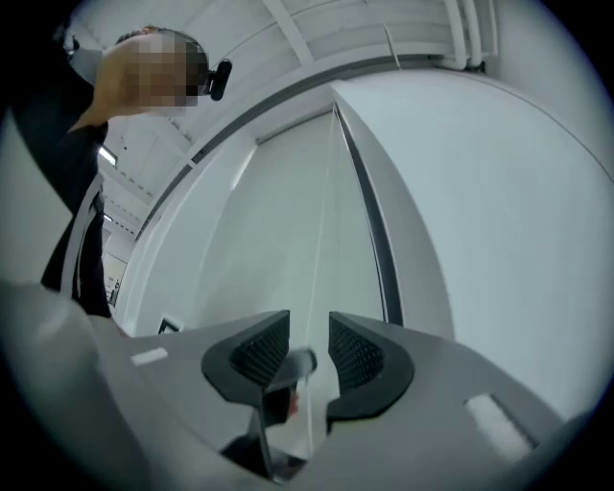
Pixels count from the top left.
Prompt: How far would I have to move to get from the blind near column 269, row 230 to the spot at pixel column 198, row 132 in a straight line?
Response: 180.7 centimetres.

Prompt: the camera and the blind near column 269, row 230 more than 70 centimetres apart? True or false?
Response: False.

Prompt: Is the separation between the spot at pixel column 294, row 152 and the camera under 170 centimetres? True or false?
Response: True.

Prompt: What is the Euclidean distance between the spot at pixel column 189, row 244 and the spot at pixel column 260, row 112?
Response: 130.7 centimetres.

Prompt: If I'm looking through this camera, how far away is the spot at pixel column 275, row 304?
Response: 36.7 centimetres.

